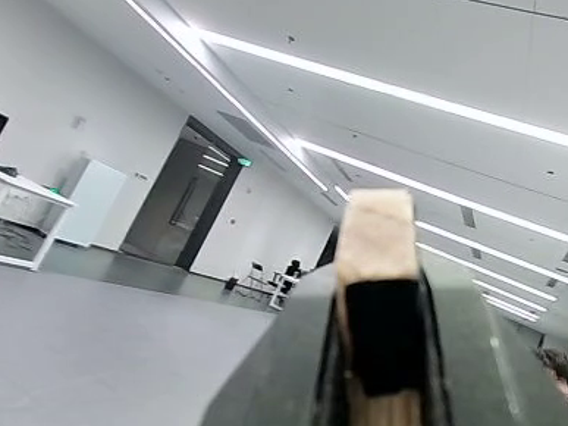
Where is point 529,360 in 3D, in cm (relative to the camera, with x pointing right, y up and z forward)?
(3.4, -2.0, 5.6)

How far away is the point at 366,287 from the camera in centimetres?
7.1

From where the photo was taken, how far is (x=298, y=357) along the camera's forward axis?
0.202 ft

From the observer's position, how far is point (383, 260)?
0.244 ft

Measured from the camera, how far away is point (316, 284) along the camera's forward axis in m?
0.079

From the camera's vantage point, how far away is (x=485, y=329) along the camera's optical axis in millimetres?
60

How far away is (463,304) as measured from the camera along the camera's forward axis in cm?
6.6

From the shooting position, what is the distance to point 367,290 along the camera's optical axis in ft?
0.233

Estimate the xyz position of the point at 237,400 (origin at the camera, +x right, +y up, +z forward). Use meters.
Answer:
(-0.006, -0.025, 0.059)

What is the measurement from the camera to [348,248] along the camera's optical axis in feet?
0.257

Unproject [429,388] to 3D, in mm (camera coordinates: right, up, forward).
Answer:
(20, -24, 58)

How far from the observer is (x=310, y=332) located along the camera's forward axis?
0.066 metres
